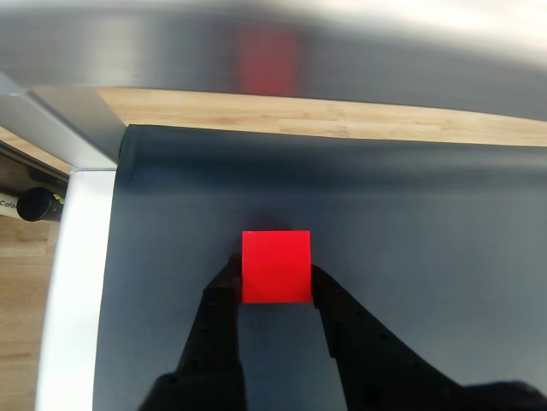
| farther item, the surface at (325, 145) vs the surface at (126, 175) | The surface at (325, 145). |
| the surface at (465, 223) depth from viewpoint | 14.5 centimetres. |
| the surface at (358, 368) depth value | 6.4 centimetres. |
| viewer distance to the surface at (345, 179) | 14.0 centimetres. |
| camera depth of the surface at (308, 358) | 11.4 centimetres. |
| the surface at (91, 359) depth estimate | 10.1 centimetres. |
